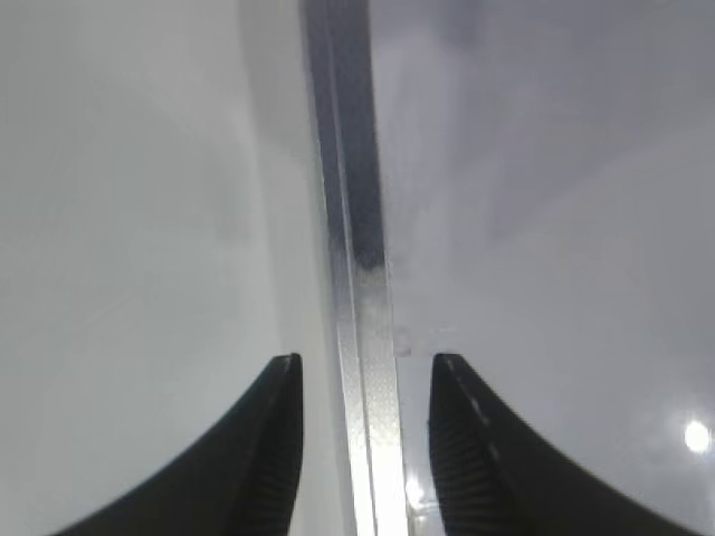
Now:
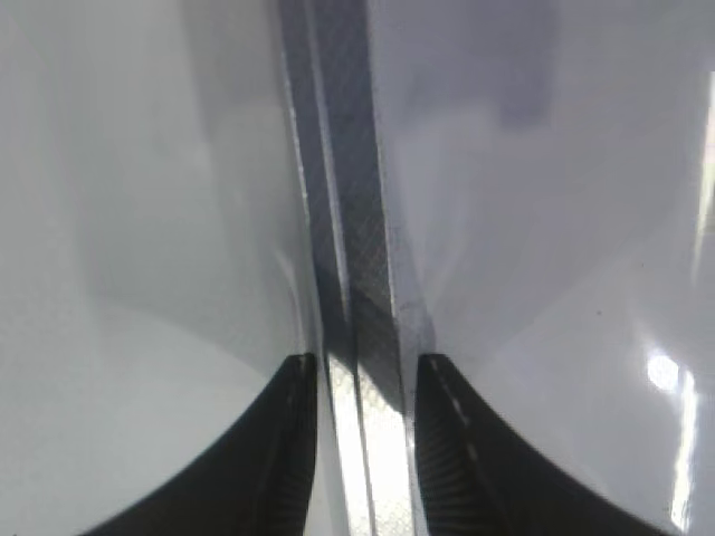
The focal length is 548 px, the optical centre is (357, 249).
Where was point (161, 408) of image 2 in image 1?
[197, 331]
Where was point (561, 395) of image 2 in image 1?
[514, 339]
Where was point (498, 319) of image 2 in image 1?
[461, 270]
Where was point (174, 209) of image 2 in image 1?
[219, 172]
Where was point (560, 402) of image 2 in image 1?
[513, 345]
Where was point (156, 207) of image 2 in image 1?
[206, 170]
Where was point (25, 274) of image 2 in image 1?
[107, 215]
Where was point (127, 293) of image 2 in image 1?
[180, 235]
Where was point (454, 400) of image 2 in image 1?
on the gripper
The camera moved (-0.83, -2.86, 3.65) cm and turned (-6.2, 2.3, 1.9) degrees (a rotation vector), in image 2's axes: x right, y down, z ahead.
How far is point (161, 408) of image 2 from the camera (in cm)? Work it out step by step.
Same point in image 1: (197, 331)
Lens distortion: small
Without the rotation = (197, 331) rotated by (6.2, -2.3, -1.9) degrees = (177, 277)
Disparity in y = 277 - 408 = -131 px
Pixels from centre = 277 - 249 = 28 px
Depth = (focal length × move down - pixels from centre × move ahead) / disparity = (548 × (-2.86) - 28 × 3.65) / (-131) = (-1567.28 - 102.2) / (-131) = -1669.48 / (-131) = 12.7 cm
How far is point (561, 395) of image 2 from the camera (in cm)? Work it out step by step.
Same point in image 1: (514, 339)
Lens distortion: small
Without the rotation = (514, 339) rotated by (6.2, -2.3, -1.9) degrees = (491, 274)
Disparity in y = 274 - 395 = -121 px
Pixels from centre = 274 - 249 = 25 px
Depth = (focal length × move down - pixels from centre × move ahead) / disparity = (548 × (-2.86) - 25 × 3.65) / (-121) = (-1567.28 - 91.25) / (-121) = -1658.53 / (-121) = 13.7 cm
